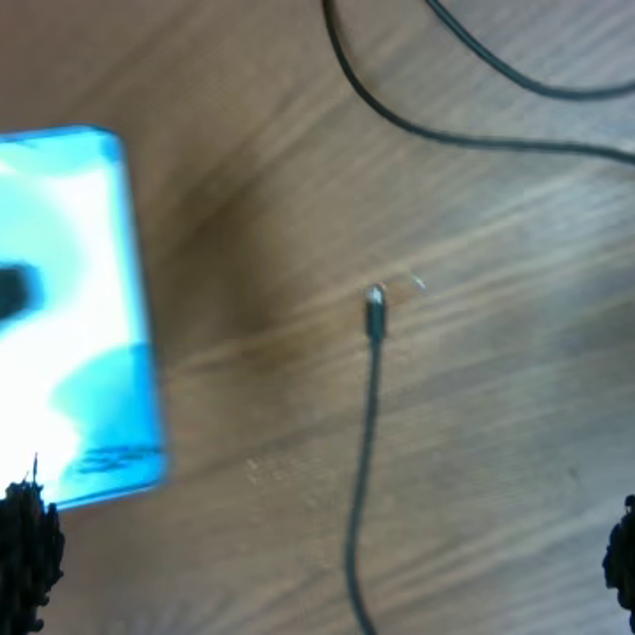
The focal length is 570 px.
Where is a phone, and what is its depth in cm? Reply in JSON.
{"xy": [46, 385], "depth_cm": 23.0}
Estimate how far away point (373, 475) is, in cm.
35.5
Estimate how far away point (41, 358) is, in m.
0.231
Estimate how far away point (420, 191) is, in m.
0.324
